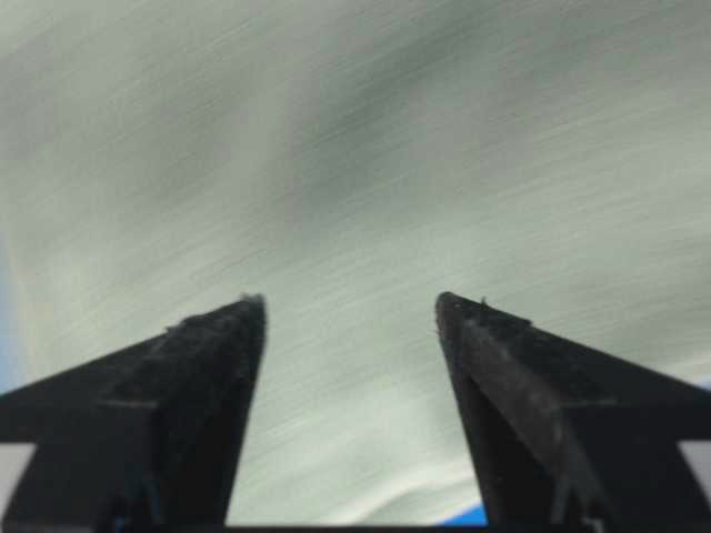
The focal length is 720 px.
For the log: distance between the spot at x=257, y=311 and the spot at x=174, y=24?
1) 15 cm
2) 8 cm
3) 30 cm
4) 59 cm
1
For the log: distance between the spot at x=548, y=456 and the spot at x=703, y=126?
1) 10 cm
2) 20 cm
2
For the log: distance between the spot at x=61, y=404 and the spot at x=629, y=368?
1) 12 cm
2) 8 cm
2
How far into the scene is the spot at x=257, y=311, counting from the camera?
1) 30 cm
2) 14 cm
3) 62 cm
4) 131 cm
2
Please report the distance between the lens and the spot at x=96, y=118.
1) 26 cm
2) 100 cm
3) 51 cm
1
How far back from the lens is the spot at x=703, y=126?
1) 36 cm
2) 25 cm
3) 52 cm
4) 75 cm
2
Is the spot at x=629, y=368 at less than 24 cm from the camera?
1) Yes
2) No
1
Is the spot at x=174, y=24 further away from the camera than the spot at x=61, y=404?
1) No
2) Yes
2
